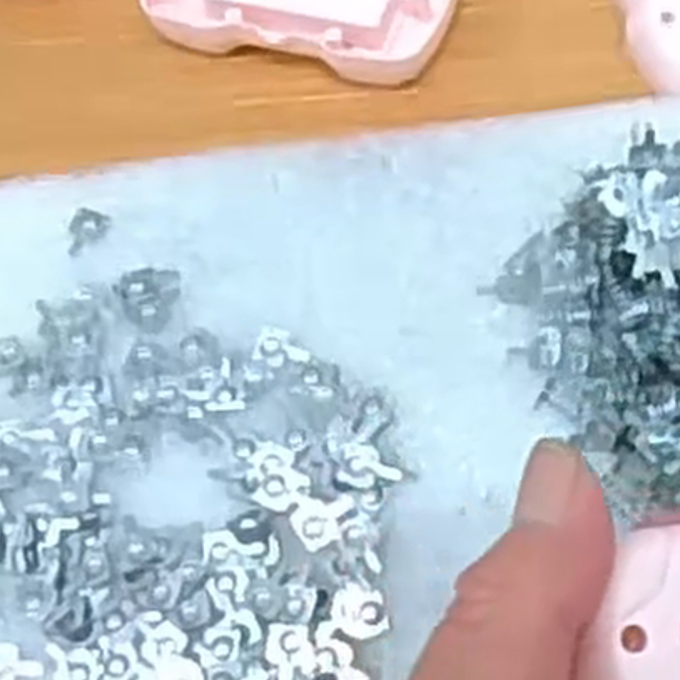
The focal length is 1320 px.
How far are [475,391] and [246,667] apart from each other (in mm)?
85

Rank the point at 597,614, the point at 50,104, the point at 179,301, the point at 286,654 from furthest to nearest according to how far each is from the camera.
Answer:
1. the point at 50,104
2. the point at 179,301
3. the point at 286,654
4. the point at 597,614

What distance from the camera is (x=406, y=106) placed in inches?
14.74

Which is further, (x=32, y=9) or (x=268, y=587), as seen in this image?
(x=32, y=9)

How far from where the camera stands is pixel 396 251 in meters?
0.343

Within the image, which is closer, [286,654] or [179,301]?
[286,654]

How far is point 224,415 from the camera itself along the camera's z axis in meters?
0.328

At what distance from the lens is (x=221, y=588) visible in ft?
1.005

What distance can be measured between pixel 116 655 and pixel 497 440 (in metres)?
0.100

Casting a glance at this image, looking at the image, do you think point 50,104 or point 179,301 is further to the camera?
point 50,104

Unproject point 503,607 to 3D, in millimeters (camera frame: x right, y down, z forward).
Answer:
(24, 40, 192)

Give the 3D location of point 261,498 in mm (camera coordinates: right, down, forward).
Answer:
(-18, 38, 314)

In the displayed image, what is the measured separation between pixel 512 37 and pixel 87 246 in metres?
0.136

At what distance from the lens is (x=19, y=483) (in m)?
0.328

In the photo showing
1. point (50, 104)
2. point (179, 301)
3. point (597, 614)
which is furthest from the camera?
point (50, 104)

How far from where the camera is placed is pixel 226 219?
0.358 meters

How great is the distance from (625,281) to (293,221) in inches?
3.62

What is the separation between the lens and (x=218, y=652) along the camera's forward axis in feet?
0.982

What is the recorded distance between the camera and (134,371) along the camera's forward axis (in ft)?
1.110

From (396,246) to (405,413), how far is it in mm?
48

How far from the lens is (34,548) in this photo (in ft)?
1.044

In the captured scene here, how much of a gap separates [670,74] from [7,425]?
0.197 meters

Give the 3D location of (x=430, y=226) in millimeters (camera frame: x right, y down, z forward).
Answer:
(24, -30, 345)
